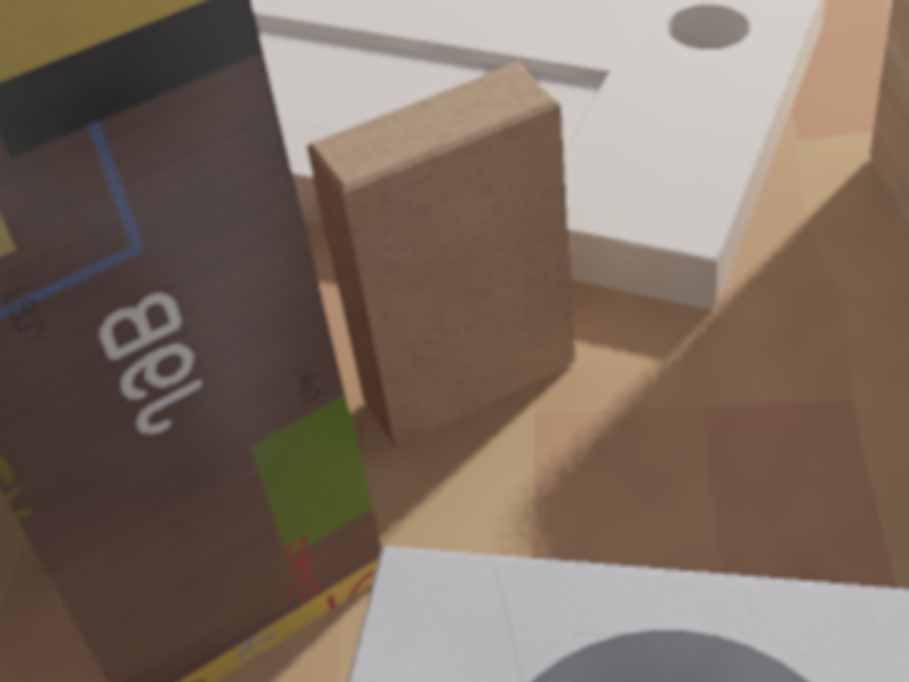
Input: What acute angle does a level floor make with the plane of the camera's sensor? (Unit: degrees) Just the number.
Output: 44
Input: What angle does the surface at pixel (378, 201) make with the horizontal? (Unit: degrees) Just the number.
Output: 90
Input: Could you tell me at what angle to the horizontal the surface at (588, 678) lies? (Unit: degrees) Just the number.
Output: 90
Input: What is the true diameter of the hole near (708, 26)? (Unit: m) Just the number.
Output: 0.019
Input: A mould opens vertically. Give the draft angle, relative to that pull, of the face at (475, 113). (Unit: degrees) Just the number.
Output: 90
